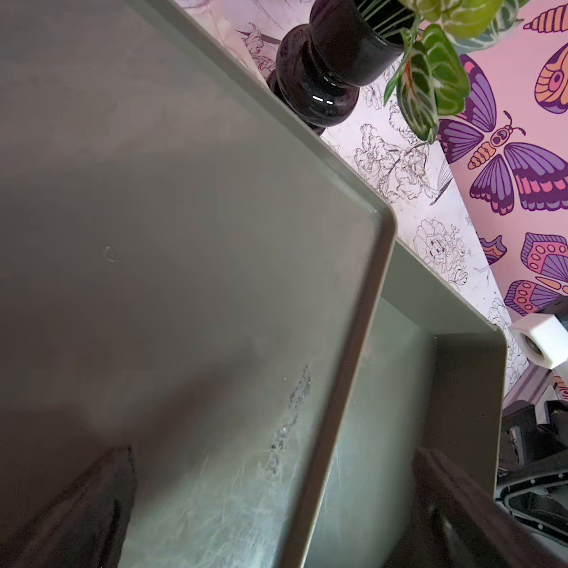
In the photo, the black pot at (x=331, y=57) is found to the right of the gripper.
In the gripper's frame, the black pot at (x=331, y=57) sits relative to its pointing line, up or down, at 128mm up.
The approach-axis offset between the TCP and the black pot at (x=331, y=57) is 299mm.
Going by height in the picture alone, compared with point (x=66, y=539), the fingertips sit higher.
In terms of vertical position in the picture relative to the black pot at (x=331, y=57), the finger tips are further down.
